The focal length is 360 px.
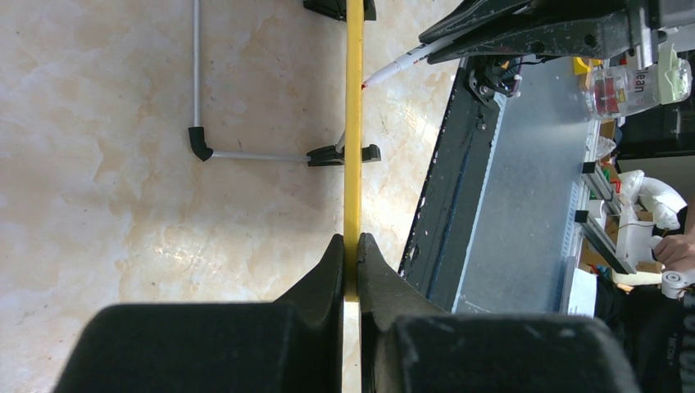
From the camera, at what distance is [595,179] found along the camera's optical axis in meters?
0.86

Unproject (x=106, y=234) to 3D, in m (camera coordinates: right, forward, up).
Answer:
(-0.161, 0.228, -0.024)

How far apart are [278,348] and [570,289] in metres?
0.89

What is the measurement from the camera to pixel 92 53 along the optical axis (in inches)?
8.78

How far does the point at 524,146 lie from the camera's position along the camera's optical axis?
0.63m

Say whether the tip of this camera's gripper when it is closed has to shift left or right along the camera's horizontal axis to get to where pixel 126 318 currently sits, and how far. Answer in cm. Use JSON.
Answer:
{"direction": "left", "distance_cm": 2.2}

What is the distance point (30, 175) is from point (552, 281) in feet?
2.66

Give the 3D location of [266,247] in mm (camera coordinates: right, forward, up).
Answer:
(-75, 304, -43)

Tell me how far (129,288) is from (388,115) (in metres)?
0.30

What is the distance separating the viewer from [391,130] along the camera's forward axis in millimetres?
407

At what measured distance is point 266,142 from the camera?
0.996ft

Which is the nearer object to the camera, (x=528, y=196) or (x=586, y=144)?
(x=528, y=196)

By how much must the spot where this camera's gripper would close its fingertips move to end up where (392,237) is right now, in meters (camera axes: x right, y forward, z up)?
(0.045, 0.261, -0.028)

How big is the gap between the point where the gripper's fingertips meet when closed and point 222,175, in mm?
170

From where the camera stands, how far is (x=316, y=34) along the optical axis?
1.106ft

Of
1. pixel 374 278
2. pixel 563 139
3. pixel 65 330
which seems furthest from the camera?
pixel 563 139

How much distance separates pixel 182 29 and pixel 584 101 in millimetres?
919

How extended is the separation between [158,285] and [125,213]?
0.06 m

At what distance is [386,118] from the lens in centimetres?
40.1

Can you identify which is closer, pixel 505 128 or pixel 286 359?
pixel 286 359

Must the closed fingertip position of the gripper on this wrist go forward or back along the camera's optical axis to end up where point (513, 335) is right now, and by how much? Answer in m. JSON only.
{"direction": "back", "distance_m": 0.116}

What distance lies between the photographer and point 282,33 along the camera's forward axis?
0.31 metres

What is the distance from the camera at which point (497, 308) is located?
564mm

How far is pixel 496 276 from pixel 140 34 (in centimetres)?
54.8

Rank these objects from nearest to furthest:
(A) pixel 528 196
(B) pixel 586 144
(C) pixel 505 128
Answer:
(C) pixel 505 128 < (A) pixel 528 196 < (B) pixel 586 144

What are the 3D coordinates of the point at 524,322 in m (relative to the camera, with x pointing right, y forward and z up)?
(0.016, 0.034, -0.012)
